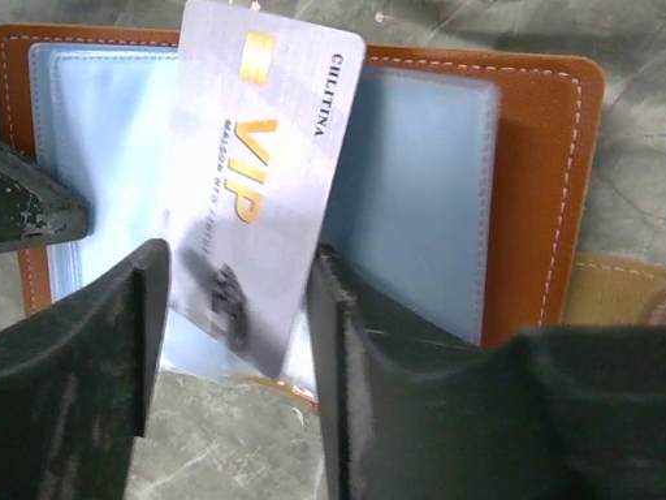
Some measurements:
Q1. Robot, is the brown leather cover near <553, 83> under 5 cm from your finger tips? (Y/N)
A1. N

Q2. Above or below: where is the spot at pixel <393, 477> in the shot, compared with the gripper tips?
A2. below

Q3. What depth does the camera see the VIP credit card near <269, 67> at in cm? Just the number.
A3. 12.0

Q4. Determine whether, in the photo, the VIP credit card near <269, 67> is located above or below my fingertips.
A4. above

